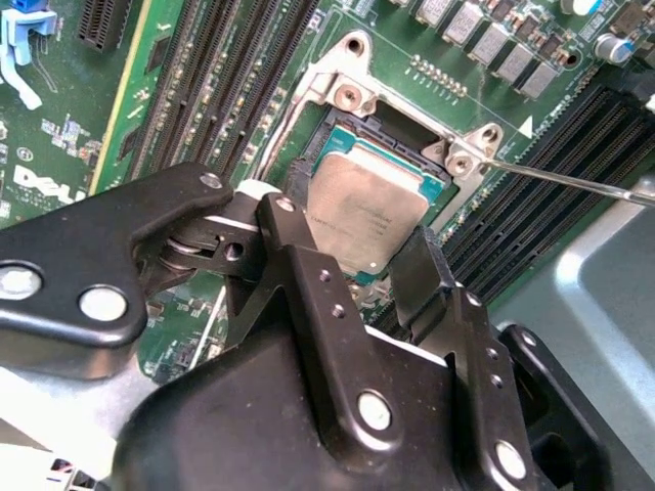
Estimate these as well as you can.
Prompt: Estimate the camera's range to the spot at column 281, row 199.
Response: 11.2 cm

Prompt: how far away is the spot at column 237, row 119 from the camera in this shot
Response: 13.2 cm

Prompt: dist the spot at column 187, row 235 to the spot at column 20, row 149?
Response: 8.6 cm

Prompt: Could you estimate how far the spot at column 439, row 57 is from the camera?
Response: 12.5 cm

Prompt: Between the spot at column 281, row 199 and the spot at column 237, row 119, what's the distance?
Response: 3.9 cm

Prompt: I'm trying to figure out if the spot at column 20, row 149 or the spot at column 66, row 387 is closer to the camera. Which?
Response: the spot at column 66, row 387

